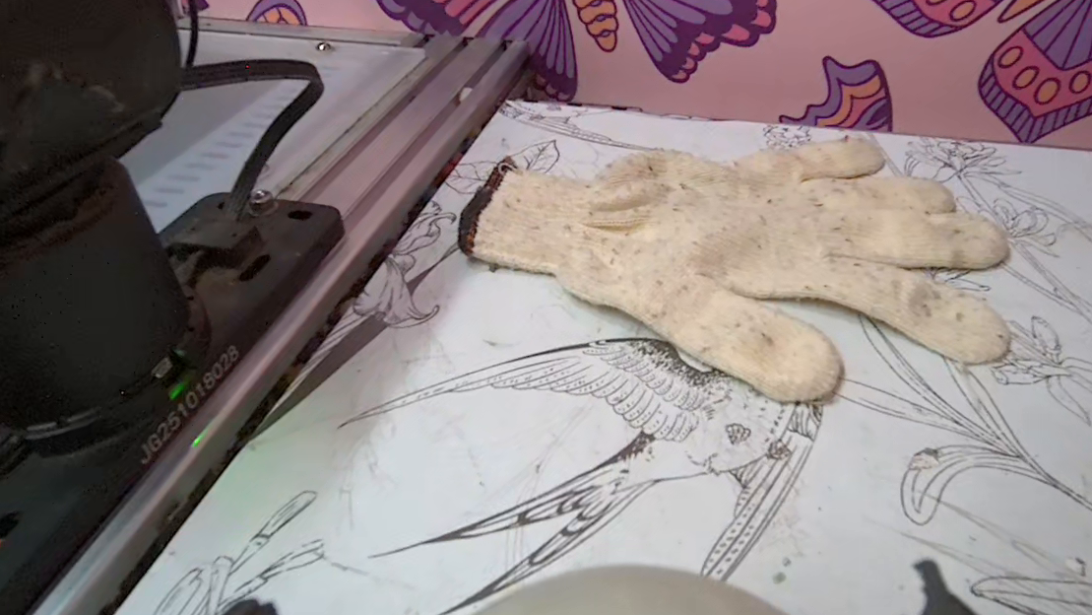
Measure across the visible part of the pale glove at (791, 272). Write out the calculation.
True span ~ 17.5 cm
Opposite edges: (564, 287), (1002, 259)
Span in the image = sqrt((1002 - 564)**2 + (287 - 259)**2) = 439 px
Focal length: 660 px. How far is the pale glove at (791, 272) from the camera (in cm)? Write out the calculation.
Distance = focal length * true span / span in the image = 660 * 17.5 / 439 = 26.3 cm
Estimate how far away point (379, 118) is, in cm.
38.0
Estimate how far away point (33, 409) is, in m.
0.185
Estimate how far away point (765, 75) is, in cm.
43.9
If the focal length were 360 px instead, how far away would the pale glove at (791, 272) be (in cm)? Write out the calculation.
Distance = focal length * true span / span in the image = 360 * 17.5 / 439 = 14.4 cm
